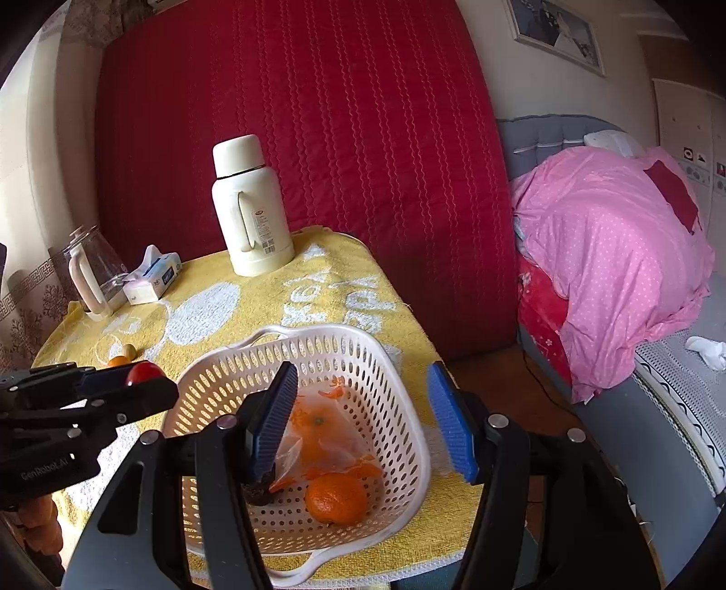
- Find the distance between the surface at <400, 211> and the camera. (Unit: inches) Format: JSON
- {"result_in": 37.6}
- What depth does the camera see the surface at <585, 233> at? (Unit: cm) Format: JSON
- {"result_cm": 68.8}
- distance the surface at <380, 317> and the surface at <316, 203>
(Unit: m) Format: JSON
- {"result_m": 0.712}
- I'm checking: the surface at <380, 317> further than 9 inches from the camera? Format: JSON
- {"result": true}
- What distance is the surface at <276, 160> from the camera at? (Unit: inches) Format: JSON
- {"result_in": 34.2}
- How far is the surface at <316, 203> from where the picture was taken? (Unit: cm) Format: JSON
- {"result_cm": 92.8}
